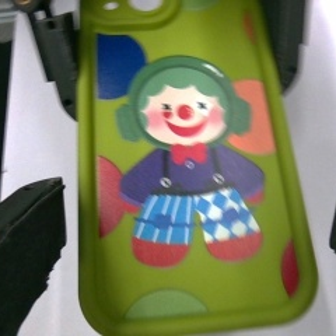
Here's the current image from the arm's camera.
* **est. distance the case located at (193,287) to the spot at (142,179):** 4 centimeters
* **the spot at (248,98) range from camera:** 12 centimeters
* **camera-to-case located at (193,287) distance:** 10 centimeters
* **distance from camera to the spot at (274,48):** 12 centimeters
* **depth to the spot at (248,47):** 12 centimeters
